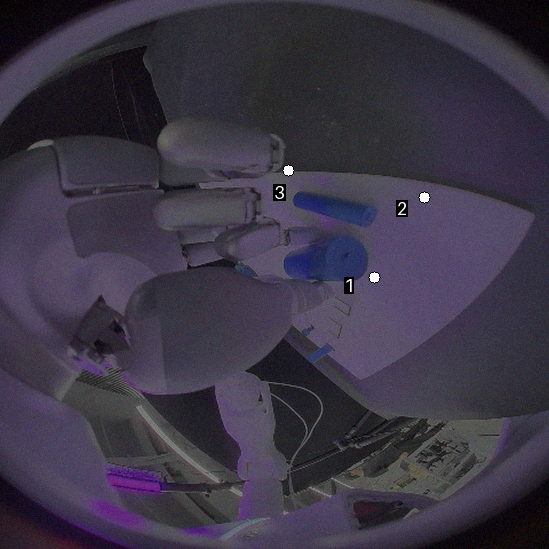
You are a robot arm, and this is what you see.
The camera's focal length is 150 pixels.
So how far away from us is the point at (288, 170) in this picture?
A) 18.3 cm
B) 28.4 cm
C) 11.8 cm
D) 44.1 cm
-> C) 11.8 cm
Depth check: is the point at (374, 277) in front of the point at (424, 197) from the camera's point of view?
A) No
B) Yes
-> A) No
